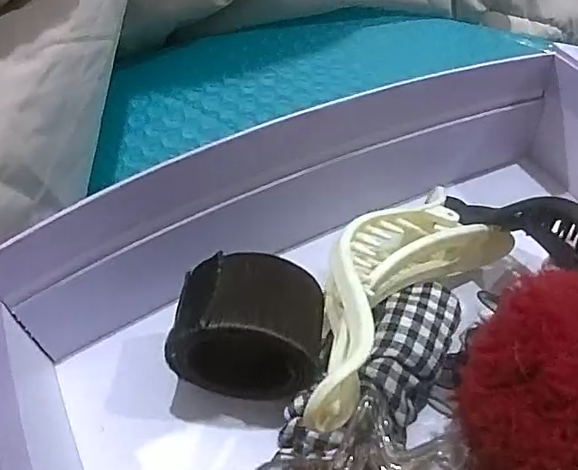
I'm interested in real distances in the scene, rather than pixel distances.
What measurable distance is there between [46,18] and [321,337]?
13.2cm

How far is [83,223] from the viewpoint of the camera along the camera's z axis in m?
0.149

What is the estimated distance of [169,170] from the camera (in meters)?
0.153

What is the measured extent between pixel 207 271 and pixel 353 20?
0.161m

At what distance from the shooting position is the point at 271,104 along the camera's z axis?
0.732 feet

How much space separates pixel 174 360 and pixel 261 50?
150 mm

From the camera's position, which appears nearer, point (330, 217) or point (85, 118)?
point (85, 118)

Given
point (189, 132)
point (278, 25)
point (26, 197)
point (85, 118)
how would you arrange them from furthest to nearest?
point (278, 25) → point (189, 132) → point (85, 118) → point (26, 197)

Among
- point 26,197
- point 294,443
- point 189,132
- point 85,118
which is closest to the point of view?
point 294,443

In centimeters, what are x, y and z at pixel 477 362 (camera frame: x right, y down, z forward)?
(3.8, 2.5, 9.9)

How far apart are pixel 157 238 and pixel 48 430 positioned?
0.221 ft

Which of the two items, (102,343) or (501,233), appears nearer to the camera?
(501,233)

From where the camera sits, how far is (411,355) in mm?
127

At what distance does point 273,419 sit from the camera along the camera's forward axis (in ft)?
0.499

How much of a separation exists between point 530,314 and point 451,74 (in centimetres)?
11.1

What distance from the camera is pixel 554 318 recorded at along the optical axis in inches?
3.59

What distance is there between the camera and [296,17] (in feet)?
0.783

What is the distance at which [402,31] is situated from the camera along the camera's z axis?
244 millimetres

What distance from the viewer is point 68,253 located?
151 mm

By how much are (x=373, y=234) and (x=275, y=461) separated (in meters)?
0.069

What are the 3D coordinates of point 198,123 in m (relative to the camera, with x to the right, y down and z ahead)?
(-0.038, -0.048, 0.218)

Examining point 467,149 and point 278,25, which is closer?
point 467,149

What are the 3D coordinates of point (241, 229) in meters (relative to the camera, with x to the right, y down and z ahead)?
(-0.016, -0.002, 0.180)
